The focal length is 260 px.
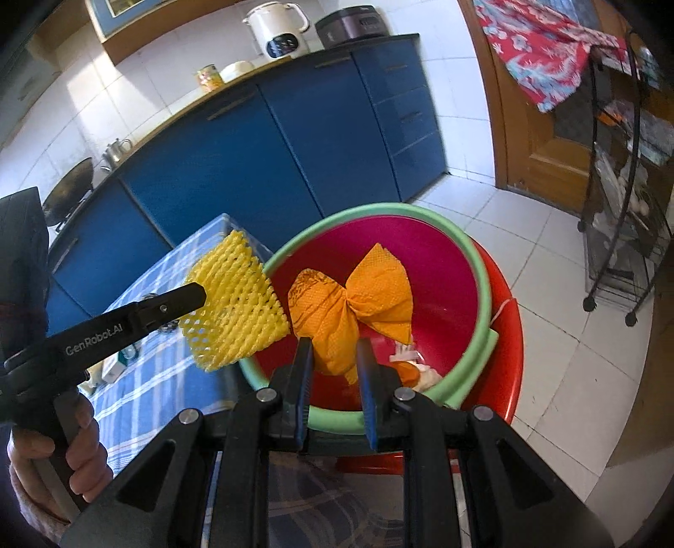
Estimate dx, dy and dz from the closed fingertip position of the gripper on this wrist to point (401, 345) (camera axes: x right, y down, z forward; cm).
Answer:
(10.7, 7.2, 28.0)

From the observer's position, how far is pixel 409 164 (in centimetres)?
104.8

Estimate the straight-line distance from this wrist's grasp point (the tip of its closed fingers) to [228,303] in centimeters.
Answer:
8.7

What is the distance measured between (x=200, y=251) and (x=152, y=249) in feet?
1.284

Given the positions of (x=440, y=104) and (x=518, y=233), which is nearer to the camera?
(x=518, y=233)

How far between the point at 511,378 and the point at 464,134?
121.3 cm

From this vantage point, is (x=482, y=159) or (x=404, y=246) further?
(x=482, y=159)

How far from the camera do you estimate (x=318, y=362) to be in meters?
0.118

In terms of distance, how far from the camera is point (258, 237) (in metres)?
0.806

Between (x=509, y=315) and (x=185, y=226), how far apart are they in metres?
0.768

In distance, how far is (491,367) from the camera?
18.8cm

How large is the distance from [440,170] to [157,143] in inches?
49.30

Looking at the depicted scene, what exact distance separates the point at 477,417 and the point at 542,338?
0.753 metres

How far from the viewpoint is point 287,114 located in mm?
668

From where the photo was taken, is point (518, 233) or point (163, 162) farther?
point (518, 233)

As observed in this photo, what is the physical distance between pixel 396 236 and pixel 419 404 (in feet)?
0.850

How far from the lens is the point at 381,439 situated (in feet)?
0.206

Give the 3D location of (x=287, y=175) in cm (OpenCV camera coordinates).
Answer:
(-15.3, -32.9, 77.0)

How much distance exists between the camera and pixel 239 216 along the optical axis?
73.8 cm

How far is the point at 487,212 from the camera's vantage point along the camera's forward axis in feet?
3.136

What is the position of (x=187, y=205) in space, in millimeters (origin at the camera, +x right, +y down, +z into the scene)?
(-420, -209, 628)

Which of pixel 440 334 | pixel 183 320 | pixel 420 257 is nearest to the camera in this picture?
pixel 183 320

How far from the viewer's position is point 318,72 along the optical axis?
645 mm

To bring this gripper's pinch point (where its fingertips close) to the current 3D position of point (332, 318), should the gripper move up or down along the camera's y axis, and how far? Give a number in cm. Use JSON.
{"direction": "up", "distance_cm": 1.8}

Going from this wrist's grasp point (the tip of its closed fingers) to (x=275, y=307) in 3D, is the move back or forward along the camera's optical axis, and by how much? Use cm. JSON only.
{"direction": "forward", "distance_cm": 4.0}

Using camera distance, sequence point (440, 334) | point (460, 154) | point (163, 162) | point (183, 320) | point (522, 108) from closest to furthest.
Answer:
1. point (183, 320)
2. point (440, 334)
3. point (163, 162)
4. point (522, 108)
5. point (460, 154)

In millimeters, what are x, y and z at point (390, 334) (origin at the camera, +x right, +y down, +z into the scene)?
(28, 28, 127)
